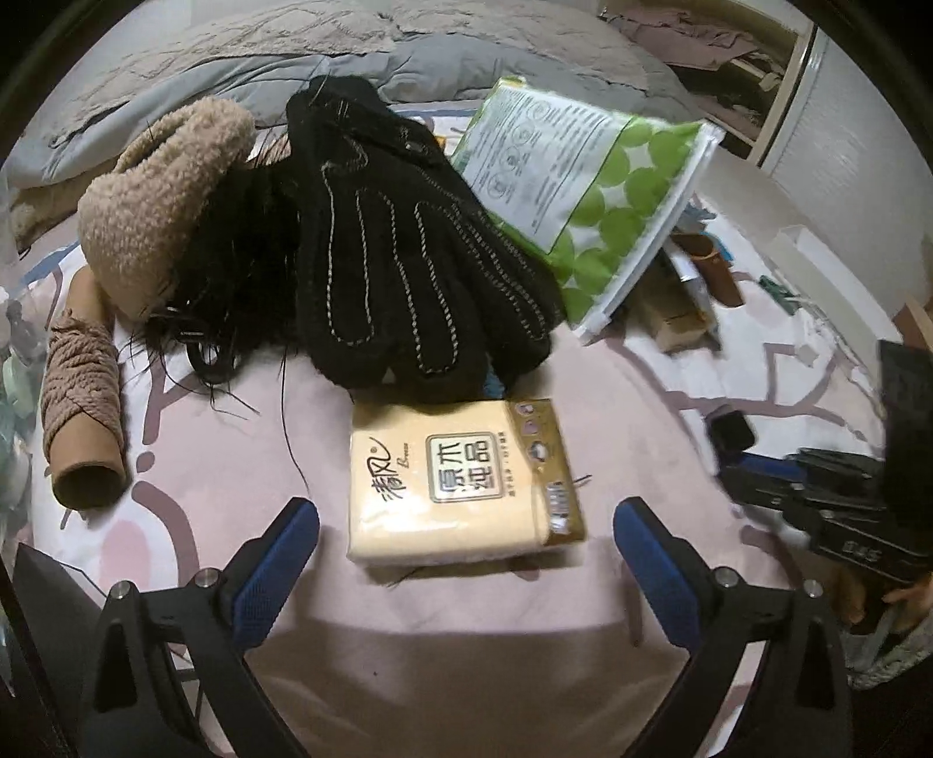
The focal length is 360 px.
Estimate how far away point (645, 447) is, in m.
0.15
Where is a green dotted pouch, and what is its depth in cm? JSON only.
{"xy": [590, 188], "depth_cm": 15.0}
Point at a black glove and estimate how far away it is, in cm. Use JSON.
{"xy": [409, 283], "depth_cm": 12.1}
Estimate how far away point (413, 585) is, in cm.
11.3
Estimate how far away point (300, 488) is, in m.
0.13
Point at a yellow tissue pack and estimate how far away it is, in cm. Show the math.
Position in the image: (461, 483)
Endpoints: (350, 485), (571, 480)
Apparent size = √((571 - 350)² + (485 - 480)²) = 221 px
Actual size ≈ 6.9 cm
Depth = focal length · actual size / apparent size = 360 · 6.9 / 221 = 11.2 cm
